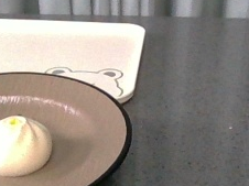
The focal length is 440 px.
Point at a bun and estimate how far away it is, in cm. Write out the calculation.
Location: (17, 144)
Edge pixels: (15, 116), (15, 176)
Span in the image = 176 - 116 = 60 px
Physical span ≈ 4.7 cm
Distance from the camera = focal length × physical span / span in the image = 440 × 4.7 / 60 = 34.5 cm
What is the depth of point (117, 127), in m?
0.367
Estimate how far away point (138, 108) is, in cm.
48.8
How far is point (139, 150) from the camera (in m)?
0.417
